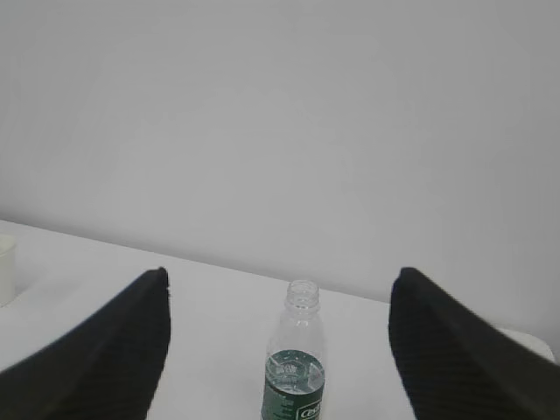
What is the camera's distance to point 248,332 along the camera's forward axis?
23.33 inches

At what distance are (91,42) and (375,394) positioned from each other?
651mm

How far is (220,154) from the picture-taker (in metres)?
0.70

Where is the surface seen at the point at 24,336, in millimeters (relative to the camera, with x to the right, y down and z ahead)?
(-327, 181, 549)

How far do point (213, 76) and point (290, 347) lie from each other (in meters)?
0.42

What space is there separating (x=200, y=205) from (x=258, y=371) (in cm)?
31.3

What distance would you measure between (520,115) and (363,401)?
413 millimetres

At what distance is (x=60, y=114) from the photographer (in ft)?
2.44

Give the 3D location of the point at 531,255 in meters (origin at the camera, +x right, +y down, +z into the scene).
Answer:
(0.363, 0.090, 0.631)

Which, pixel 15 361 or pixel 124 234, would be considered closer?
pixel 15 361

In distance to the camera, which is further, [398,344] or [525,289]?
[525,289]

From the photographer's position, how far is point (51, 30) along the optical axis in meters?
0.69

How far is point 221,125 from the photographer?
0.68m

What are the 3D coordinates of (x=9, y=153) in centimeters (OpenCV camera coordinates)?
(-50.6, -7.5, 80.4)

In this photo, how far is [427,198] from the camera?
64.2cm

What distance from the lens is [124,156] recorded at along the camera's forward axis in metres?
0.74

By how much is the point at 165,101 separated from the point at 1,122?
33.7 cm

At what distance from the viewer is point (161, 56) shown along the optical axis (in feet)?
2.17

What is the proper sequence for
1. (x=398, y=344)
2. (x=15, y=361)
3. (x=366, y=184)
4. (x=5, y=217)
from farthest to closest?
(x=5, y=217) → (x=366, y=184) → (x=15, y=361) → (x=398, y=344)

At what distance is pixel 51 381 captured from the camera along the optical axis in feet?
0.23

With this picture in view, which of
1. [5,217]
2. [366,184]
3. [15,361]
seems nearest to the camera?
[15,361]

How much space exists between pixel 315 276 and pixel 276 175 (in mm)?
190

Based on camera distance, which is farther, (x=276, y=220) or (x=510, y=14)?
(x=276, y=220)
